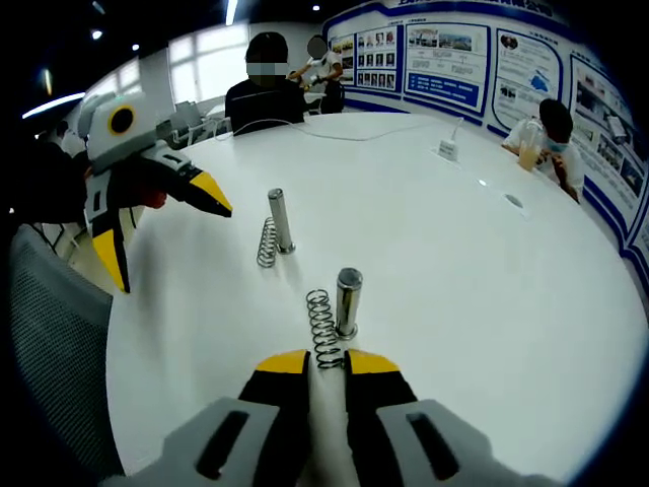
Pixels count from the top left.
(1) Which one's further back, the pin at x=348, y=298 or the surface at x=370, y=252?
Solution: The surface at x=370, y=252 is more distant.
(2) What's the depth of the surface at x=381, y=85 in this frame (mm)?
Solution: It's roughly 2412 millimetres from the lens.
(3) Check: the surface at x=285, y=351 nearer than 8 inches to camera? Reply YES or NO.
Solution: YES.
